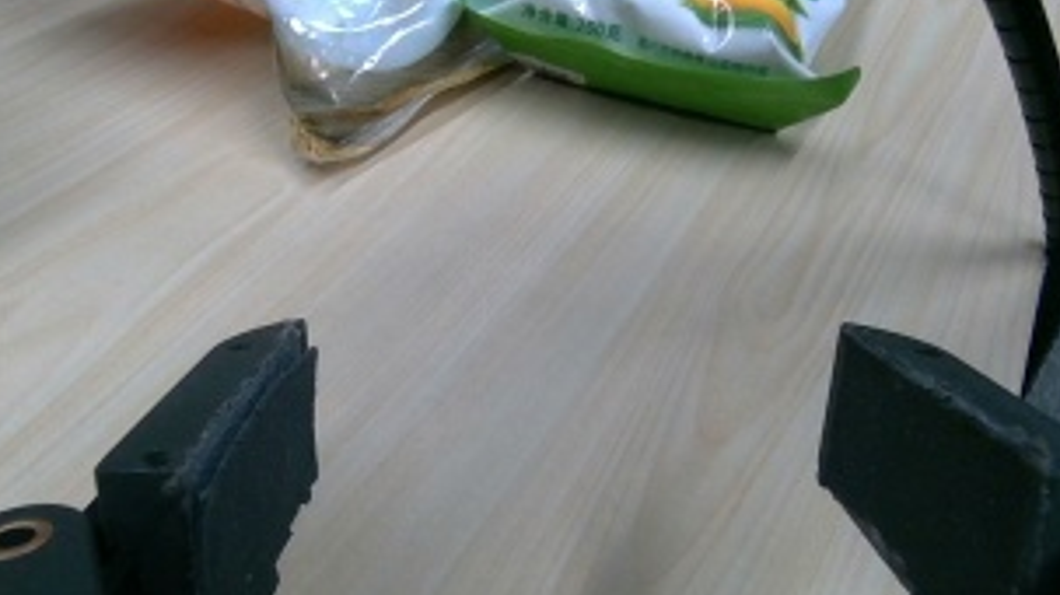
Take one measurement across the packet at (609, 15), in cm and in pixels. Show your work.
Real size ~ 13.8 cm
Edge pixels: (477, 15), (837, 15)
Size in the image = 837 - 477 = 360 px
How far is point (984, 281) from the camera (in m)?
0.240
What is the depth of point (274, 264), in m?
0.234
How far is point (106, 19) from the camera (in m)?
0.328
